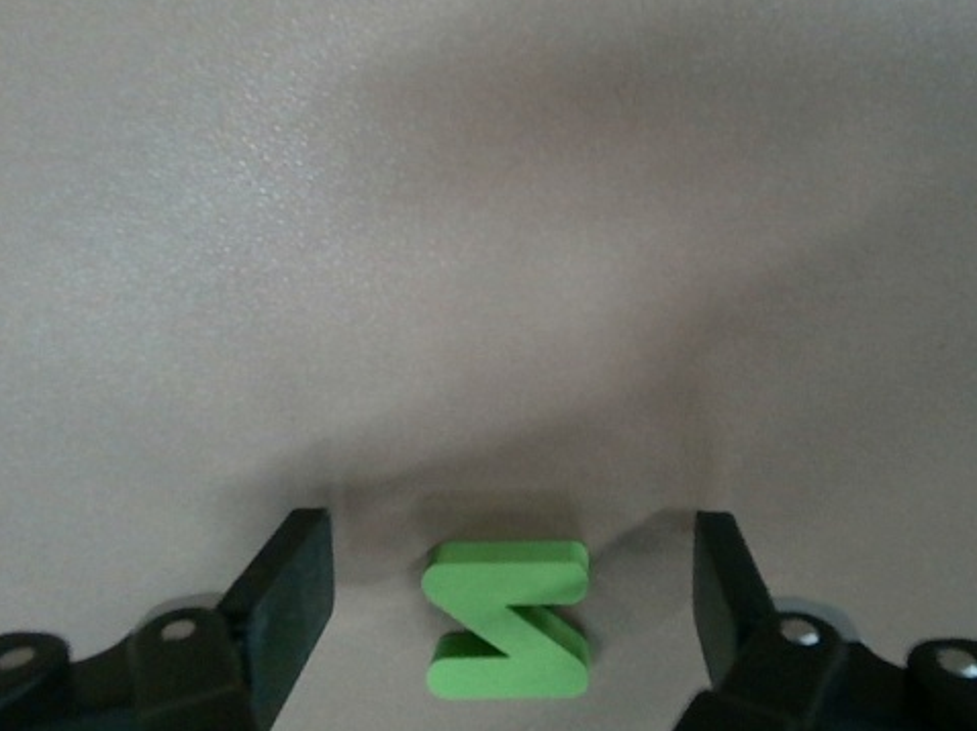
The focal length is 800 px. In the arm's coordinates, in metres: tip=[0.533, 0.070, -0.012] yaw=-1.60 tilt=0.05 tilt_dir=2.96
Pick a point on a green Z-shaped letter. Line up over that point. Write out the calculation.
Green Z-shaped letter: pixel (507, 617)
Spot straight below the gripper: (510, 569)
Offset right in the image ≈ 0.000 m
Offset up in the image ≈ -0.004 m
Image right, in the arm's axes = (cos(yaw), sin(yaw)) = (cos(-1.60), sin(-1.60)) = (-0.029, -1.000)
Image up, in the arm's axes = (-sin(yaw), cos(yaw)) = (1.000, -0.029)
Move = offset right · image right + offset up · image up = 0.000 · (-0.029, -1.000) + (-0.004) · (1.000, -0.029) = (-0.004, 0.000) m
Goal = tip + move = (0.533, 0.070) + (-0.004, 0.000) = (0.529, 0.070) m
Distance to move = √((-0.004)² + 0.000²) = 0.004 m
Lined up already (within 0.02 m)? 0.004 < 0.02, so yes
